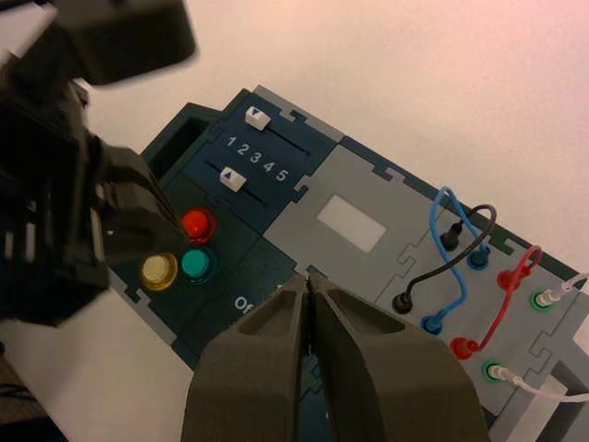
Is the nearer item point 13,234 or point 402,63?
point 13,234

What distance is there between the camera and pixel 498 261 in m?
0.273

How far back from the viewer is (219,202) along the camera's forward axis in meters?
0.326

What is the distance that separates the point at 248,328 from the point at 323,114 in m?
0.378

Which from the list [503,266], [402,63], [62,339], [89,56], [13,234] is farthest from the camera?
[402,63]

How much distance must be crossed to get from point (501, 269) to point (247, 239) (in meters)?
0.185

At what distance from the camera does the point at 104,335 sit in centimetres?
39.7

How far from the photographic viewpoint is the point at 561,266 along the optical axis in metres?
0.264

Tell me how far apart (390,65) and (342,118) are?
0.086 m

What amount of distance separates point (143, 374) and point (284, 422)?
1.178 feet

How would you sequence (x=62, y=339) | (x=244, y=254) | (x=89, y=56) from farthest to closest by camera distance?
(x=62, y=339)
(x=244, y=254)
(x=89, y=56)

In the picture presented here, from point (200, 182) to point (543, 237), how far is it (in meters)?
0.310

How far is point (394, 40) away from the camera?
45.8cm

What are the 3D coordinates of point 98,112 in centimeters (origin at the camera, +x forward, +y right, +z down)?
(50.2, -25.7, -14.2)

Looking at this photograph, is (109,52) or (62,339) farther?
(62,339)

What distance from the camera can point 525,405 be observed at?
240mm

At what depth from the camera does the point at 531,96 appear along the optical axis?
0.404 m

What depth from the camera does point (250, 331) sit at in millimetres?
92

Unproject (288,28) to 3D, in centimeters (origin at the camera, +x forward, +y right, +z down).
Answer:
(49.3, -0.8, -24.5)

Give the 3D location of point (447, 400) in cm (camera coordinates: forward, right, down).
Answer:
(7.0, 2.7, 3.2)

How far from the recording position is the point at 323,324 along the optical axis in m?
0.111

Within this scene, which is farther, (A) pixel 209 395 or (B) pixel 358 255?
(B) pixel 358 255

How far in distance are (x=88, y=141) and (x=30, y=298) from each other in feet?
0.309
